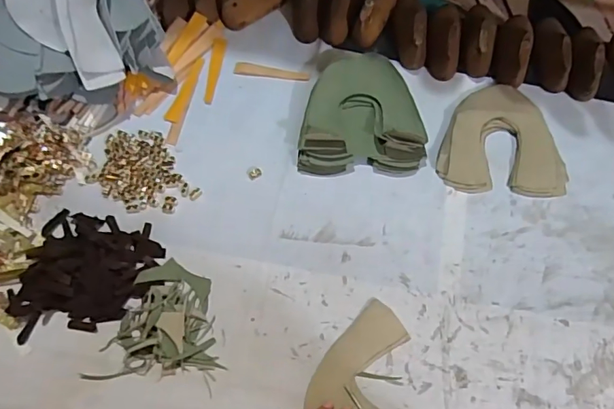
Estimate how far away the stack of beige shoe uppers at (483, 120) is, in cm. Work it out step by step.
Endpoints: (435, 164), (565, 164)
Physical span ≈ 18.4 cm
Span in pixels = 565 − 435 = 130 px
Focal length ≈ 470 px
Depth = focal length × physical span / span in pixels = 470 × 18.4 / 130 = 66.5 cm
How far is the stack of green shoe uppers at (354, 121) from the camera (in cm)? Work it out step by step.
Endpoints: (299, 134), (427, 135)
Physical span ≈ 17.9 cm
Span in pixels = √((427 − 299)² + (135 − 134)²) = 128 px
Depth = focal length × physical span / span in pixels = 470 × 17.9 / 128 = 65.7 cm
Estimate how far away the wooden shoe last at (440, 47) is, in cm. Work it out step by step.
Endpoints: (445, 5), (441, 81)
Physical span ≈ 11.5 cm
Span in pixels = √((445 − 441)² + (81 − 5)²) = 76 px
Depth = focal length × physical span / span in pixels = 470 × 11.5 / 76 = 71.1 cm
